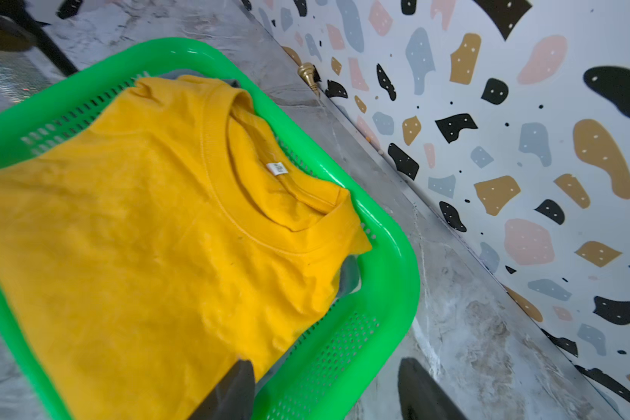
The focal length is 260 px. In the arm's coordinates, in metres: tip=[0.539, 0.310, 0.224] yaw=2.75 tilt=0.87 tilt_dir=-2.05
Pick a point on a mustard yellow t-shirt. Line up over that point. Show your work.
Mustard yellow t-shirt: at (162, 257)
Where the gripper would land: (310, 353)
Offset right in the picture ≈ -0.126 m
Offset up in the picture ≈ 0.069 m
Picture right, in the arm's axes = (cos(yaw), sin(yaw)) = (cos(2.75), sin(2.75)) = (-0.924, 0.382)
Picture up, in the arm's axes = (-sin(yaw), cos(yaw)) = (-0.382, -0.924)
Move = offset right × picture right + offset up × picture up = -0.126 × (-0.924, 0.382) + 0.069 × (-0.382, -0.924) = (0.090, -0.112) m
Target = tip + move = (0.539, 0.310) + (0.090, -0.112) = (0.629, 0.198) m
Length of the move = √(0.090² + (-0.112)²) = 0.144 m
Lined up before moving (within 0.02 m)? 0.144 ≥ 0.02, so no
